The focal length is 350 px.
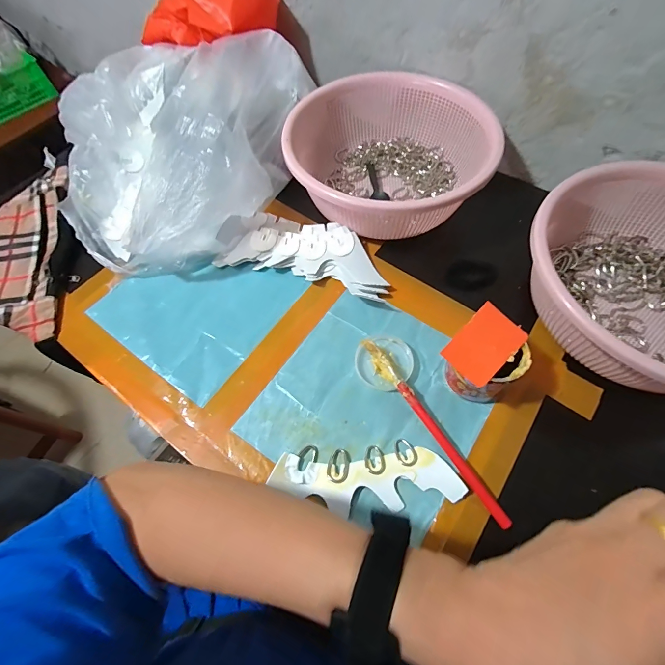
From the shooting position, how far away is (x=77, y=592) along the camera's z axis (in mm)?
174

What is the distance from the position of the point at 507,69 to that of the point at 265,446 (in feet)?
1.854

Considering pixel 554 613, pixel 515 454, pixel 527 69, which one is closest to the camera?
pixel 554 613

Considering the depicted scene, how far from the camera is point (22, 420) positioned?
34.39 inches

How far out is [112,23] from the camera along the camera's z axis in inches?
34.44

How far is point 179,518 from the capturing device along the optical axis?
20.7 cm

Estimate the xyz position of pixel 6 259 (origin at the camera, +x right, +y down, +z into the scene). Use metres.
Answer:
(-0.462, -0.103, 0.493)

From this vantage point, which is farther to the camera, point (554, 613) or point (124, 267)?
point (124, 267)

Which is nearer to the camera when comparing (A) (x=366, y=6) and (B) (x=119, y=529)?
(B) (x=119, y=529)

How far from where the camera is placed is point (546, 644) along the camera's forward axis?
149 millimetres

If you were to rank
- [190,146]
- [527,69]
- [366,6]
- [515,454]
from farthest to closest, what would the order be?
1. [366,6]
2. [527,69]
3. [190,146]
4. [515,454]

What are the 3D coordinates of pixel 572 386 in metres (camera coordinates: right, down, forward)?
(0.269, 0.061, 0.391)

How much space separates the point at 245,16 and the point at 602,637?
28.86 inches

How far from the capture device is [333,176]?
0.564 meters

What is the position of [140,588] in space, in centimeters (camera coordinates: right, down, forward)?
(-10.4, 13.9, 19.0)

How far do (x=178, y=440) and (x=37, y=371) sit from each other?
122.9 centimetres

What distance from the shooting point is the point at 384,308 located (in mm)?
446

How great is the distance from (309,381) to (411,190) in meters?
0.343

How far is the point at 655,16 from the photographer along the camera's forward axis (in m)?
0.354

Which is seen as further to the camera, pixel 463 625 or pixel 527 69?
pixel 527 69

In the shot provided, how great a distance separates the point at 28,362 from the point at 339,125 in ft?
4.427

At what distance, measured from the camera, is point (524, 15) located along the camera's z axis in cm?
41.3

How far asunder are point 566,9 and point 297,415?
54.1cm
